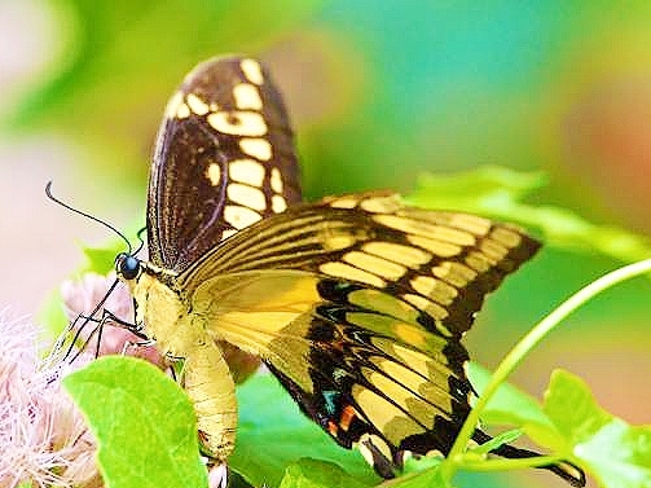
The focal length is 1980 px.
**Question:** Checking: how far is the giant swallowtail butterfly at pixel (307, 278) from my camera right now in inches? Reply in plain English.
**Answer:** The range from the camera to the giant swallowtail butterfly at pixel (307, 278) is 12.8 in.

